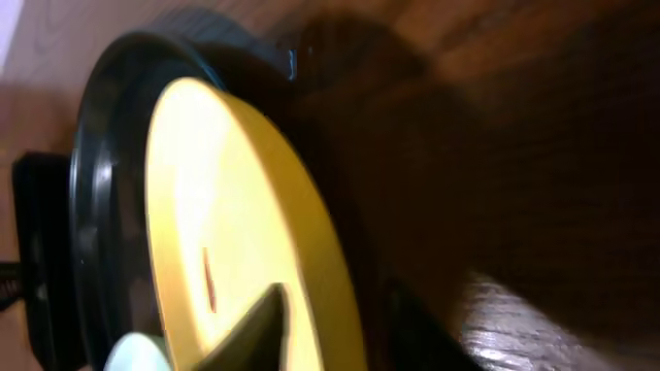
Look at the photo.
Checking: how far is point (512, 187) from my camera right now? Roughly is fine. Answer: It's roughly 10 centimeters from the lens.
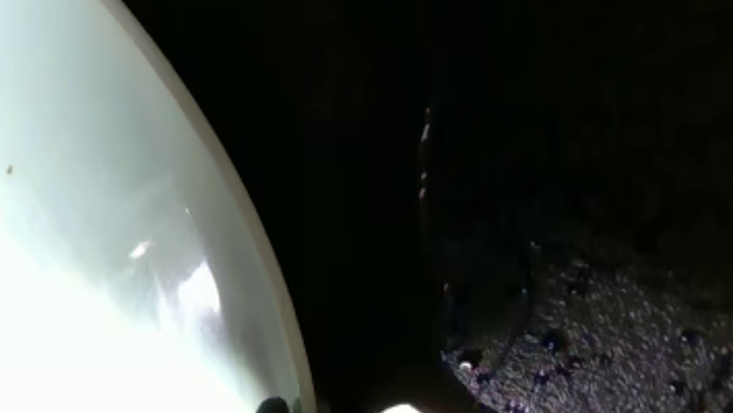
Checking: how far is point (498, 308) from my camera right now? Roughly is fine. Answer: It's roughly 10 centimeters from the lens.
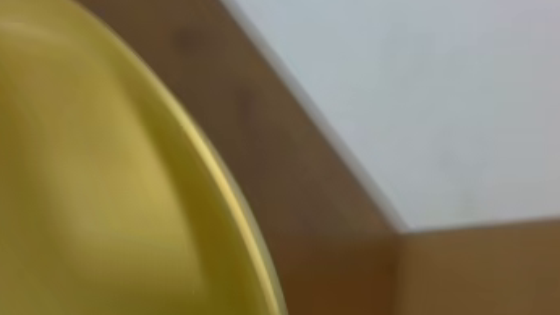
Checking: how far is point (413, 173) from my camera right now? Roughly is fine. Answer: It's roughly 74 centimeters from the lens.
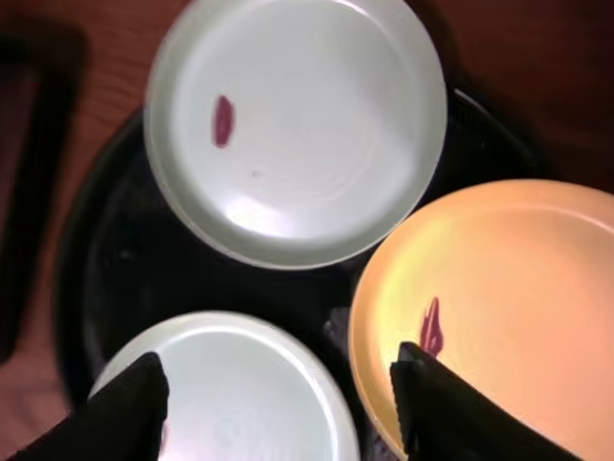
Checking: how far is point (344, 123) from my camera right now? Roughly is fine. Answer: It's roughly 27 centimeters from the lens.
